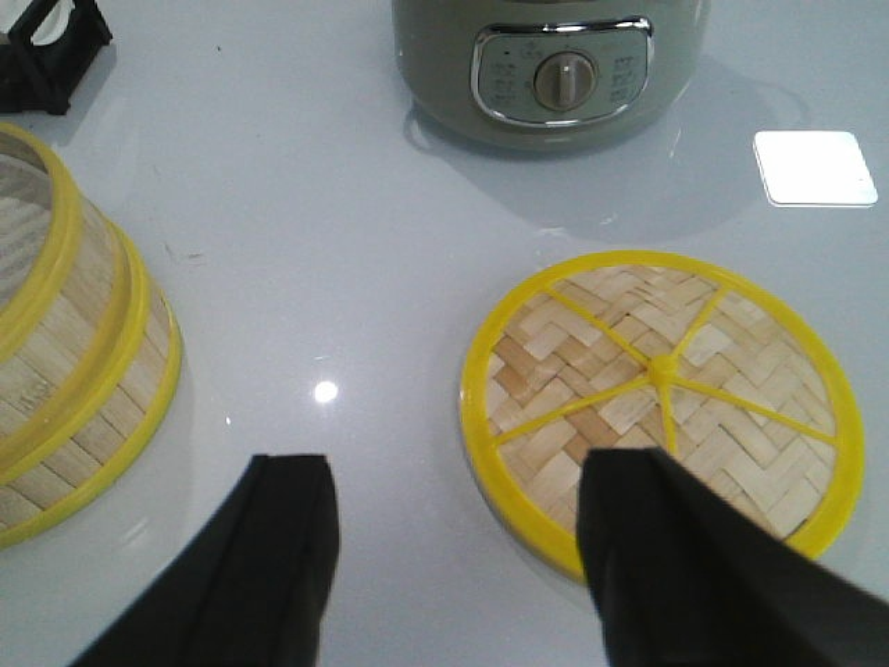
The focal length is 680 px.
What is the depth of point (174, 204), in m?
0.536
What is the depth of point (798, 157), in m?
0.529
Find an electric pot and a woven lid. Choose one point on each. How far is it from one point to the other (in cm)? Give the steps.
Electric pot: pixel (542, 75), depth ≈ 45.7 cm
Woven lid: pixel (616, 348), depth ≈ 39.5 cm
Difference in the image plane ≈ 18.1 cm
Depth difference = 45.7 − 39.5 = 6.2 cm
Straight-line distance = √(difference in the image plane² + depth difference²) = √(18.1² + 6.2²) = 19.1 cm
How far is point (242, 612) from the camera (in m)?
0.077
